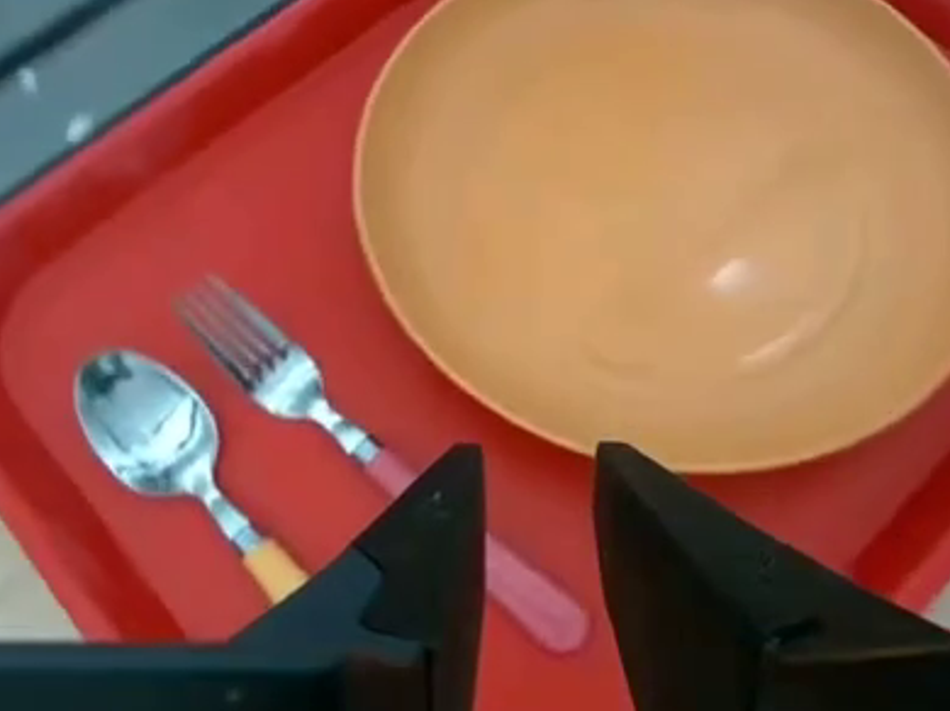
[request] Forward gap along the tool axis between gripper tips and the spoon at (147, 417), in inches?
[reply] 7.0
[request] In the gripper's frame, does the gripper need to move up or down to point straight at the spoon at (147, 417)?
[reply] down
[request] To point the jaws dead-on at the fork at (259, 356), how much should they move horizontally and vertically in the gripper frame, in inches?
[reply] left: 3.7, down: 2.1
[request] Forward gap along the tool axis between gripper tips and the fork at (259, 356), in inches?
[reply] 7.9
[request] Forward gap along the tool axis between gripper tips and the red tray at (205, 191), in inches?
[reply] 10.4
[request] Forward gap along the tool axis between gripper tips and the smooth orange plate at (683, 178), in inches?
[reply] 10.1
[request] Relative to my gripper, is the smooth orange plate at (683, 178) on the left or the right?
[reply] right
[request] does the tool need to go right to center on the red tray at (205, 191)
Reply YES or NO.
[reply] NO
